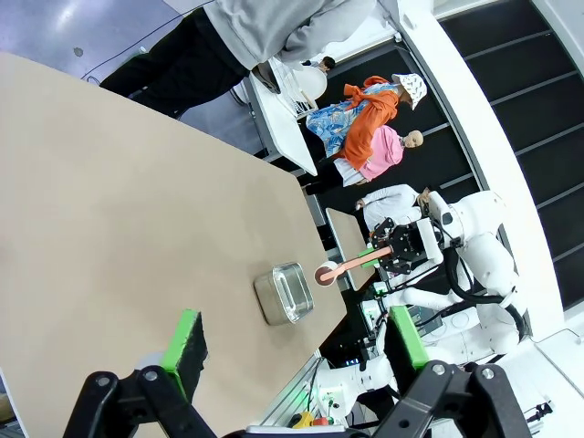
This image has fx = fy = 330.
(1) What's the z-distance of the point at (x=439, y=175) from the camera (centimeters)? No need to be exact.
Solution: 376 cm
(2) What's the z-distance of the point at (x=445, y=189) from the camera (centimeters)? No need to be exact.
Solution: 374 cm
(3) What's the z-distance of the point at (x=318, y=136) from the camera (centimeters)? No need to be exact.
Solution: 222 cm
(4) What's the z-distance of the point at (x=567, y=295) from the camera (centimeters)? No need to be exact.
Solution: 303 cm
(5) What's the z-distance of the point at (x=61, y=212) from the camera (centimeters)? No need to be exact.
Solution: 32 cm
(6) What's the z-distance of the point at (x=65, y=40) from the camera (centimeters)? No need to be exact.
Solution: 135 cm
